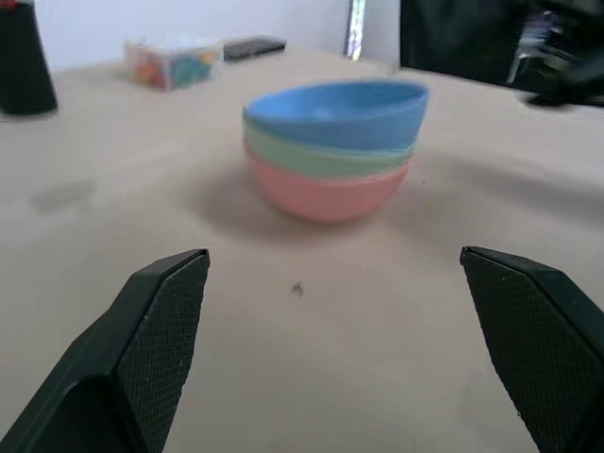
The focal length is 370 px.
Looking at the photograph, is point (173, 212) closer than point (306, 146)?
No

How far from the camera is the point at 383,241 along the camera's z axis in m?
0.28

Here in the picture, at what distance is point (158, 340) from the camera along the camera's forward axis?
0.07 m

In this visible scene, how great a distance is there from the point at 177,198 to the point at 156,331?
27.2 cm

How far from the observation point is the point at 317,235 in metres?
0.28

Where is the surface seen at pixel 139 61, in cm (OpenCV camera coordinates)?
(-25.3, -25.9, 57.2)

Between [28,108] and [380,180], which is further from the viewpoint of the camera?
[28,108]

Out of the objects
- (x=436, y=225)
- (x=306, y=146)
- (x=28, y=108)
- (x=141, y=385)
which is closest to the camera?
(x=141, y=385)

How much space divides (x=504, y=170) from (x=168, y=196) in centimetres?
33.2

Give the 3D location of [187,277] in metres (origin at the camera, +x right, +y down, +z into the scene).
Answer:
(-0.027, 0.011, 0.086)

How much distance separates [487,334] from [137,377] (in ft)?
0.25

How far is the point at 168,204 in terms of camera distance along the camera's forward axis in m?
0.32

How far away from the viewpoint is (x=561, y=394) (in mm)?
64

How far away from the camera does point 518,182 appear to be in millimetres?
363

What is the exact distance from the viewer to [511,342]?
80 mm

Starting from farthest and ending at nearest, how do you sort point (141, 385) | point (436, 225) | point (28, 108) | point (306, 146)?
point (28, 108)
point (436, 225)
point (306, 146)
point (141, 385)

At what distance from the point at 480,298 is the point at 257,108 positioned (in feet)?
0.83

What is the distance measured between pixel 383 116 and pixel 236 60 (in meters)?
0.58

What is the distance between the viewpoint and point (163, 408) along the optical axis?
0.229ft

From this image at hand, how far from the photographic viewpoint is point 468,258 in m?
0.10

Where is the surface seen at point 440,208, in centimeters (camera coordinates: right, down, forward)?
(11.8, -1.8, 32.1)

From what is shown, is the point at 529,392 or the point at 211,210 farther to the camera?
the point at 211,210

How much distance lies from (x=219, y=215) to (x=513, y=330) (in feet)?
0.83
